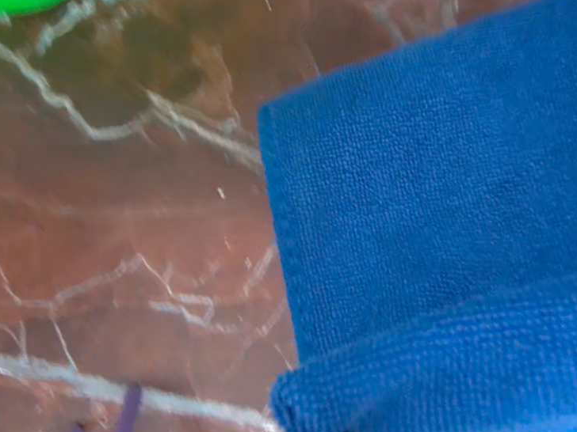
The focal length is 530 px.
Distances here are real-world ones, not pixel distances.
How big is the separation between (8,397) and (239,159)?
134mm

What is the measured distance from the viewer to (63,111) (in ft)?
0.67

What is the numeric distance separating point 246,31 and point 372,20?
0.142 feet

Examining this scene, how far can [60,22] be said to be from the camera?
198 millimetres

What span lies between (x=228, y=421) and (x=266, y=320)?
40 mm

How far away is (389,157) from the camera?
0.15 m

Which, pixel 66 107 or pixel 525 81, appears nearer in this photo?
pixel 525 81

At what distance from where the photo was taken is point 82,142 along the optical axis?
0.20 meters

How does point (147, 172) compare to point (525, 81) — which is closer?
point (525, 81)

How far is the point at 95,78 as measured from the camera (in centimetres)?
19.8

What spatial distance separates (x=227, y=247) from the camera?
7.68 inches

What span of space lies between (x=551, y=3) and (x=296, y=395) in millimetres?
125

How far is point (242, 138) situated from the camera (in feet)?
0.61

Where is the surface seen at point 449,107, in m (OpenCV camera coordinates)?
(0.046, -0.029, 0.145)

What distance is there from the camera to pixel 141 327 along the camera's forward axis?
209 mm

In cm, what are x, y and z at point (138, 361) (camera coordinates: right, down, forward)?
(-5.6, 5.0, 21.1)

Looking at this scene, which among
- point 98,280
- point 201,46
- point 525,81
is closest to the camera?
point 525,81

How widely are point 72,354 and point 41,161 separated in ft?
0.23

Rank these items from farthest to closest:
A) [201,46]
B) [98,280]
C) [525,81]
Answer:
[98,280], [201,46], [525,81]

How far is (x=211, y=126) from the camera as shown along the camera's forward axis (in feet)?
0.62

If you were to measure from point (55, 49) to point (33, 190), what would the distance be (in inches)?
2.00

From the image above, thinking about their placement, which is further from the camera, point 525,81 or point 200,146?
point 200,146

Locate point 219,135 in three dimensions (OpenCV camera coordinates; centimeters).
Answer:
(-2.4, -2.7, 18.9)
